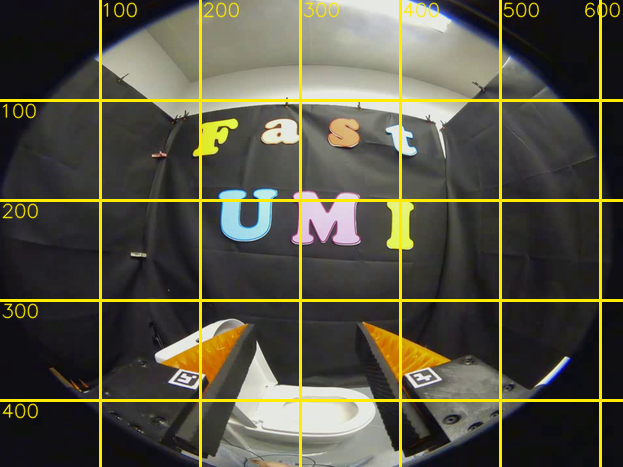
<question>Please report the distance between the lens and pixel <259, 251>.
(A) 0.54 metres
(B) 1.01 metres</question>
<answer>B</answer>
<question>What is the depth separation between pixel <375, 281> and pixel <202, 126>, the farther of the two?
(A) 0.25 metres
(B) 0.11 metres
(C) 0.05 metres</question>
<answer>A</answer>
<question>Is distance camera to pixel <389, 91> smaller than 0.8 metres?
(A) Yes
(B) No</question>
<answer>B</answer>
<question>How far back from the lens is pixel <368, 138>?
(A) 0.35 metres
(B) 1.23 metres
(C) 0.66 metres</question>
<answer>B</answer>
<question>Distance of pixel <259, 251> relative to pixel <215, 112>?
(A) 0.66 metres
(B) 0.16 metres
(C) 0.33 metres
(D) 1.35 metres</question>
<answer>D</answer>
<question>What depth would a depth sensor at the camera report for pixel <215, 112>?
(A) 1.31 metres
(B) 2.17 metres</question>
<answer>A</answer>
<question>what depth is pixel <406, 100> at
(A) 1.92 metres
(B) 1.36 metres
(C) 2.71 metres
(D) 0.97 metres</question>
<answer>B</answer>
